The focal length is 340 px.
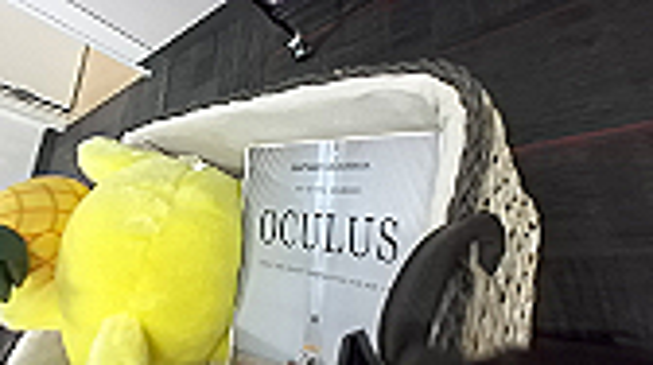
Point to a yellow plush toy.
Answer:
(157, 262)

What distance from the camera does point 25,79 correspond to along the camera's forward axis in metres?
2.580

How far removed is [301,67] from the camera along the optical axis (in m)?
1.306

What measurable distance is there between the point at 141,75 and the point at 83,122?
2.656ft

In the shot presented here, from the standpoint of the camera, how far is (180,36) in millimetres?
1777

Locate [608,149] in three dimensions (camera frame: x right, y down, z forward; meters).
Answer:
(0.598, -0.074, 0.690)

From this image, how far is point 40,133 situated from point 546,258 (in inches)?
135.63

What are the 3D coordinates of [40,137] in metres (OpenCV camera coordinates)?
(-2.245, -0.389, 2.734)

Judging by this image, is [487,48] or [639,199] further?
[487,48]

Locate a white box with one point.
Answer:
(332,242)

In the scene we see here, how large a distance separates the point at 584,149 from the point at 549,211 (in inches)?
5.90

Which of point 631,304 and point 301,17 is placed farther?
point 301,17

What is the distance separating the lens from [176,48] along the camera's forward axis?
1856mm

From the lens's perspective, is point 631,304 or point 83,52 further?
point 83,52

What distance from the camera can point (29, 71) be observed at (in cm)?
260.0

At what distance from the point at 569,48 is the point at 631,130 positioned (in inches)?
9.32

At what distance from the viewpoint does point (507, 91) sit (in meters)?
0.840

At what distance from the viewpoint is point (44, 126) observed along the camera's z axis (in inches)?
108.32

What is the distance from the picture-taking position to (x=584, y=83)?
0.745 metres
